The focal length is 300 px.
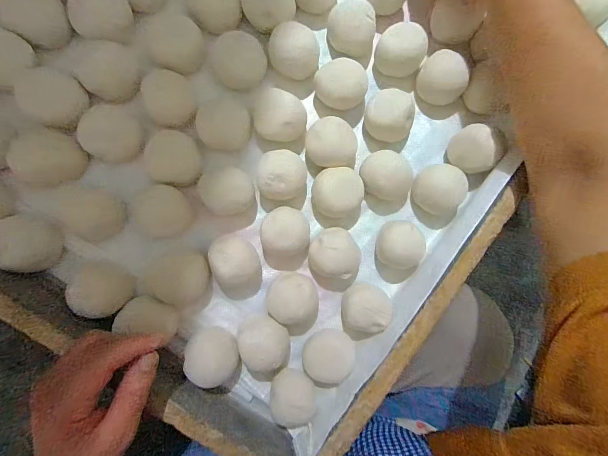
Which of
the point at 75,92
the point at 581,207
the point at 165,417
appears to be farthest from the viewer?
the point at 75,92

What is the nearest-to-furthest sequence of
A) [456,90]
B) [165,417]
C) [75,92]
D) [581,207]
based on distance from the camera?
[581,207]
[165,417]
[75,92]
[456,90]

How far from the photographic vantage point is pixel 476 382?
1.170 feet

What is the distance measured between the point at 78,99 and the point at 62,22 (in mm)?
73

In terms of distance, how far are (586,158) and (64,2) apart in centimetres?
48.1

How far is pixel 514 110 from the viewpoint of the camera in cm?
29.1

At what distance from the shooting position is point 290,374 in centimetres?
32.4

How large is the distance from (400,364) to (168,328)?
0.234m

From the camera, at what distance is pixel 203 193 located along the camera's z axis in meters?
0.310

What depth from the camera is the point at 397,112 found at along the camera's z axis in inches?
12.32

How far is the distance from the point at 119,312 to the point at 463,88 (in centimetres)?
42.6

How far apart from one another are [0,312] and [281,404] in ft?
0.870

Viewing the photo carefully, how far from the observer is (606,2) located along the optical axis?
13.36 inches

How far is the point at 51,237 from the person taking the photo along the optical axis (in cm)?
29.6

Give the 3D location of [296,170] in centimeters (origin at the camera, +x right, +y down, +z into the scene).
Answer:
(-0.8, -5.9, 31.5)

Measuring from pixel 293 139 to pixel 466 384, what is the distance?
0.351m

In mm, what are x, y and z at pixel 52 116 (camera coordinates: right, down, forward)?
(-238, -106, 288)

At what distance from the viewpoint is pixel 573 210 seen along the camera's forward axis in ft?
0.779

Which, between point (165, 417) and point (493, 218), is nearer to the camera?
point (165, 417)

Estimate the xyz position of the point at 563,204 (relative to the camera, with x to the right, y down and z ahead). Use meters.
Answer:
(0.208, -0.019, 0.244)

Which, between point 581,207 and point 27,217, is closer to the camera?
point 581,207

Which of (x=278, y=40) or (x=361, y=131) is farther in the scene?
(x=361, y=131)

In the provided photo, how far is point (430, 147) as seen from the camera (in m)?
0.360
